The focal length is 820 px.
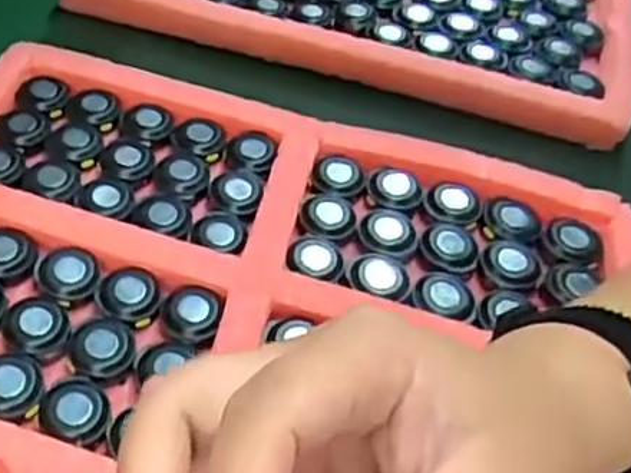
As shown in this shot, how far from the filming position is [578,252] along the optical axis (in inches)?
16.98

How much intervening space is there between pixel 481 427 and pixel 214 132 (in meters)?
0.276

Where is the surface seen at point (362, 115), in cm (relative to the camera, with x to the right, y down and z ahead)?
(2.9, -7.9, 53.5)

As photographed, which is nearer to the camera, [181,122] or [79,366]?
[79,366]

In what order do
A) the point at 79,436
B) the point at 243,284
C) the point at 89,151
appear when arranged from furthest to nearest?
the point at 89,151 → the point at 243,284 → the point at 79,436

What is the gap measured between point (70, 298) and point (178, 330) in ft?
0.168

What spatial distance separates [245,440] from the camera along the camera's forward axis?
0.577 feet

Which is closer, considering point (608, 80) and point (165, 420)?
point (165, 420)

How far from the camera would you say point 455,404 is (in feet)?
0.671

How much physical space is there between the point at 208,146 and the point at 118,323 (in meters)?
0.123

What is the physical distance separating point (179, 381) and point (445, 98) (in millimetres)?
367

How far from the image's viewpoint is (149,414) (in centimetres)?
19.4

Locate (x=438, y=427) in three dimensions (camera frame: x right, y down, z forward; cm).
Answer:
(2.8, 4.4, 20.1)

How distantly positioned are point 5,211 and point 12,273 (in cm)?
3.4

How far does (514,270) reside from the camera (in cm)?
41.8

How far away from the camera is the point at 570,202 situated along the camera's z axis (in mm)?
449

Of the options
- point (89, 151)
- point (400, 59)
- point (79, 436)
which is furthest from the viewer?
point (400, 59)

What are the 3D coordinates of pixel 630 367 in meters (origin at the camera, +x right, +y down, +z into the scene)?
(0.097, 0.040, 0.275)

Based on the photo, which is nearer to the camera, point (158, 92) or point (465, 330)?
point (465, 330)

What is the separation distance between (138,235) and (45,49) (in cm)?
15.3

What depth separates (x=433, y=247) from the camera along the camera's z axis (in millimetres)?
420

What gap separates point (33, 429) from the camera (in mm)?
319

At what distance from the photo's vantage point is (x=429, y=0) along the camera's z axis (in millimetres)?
585
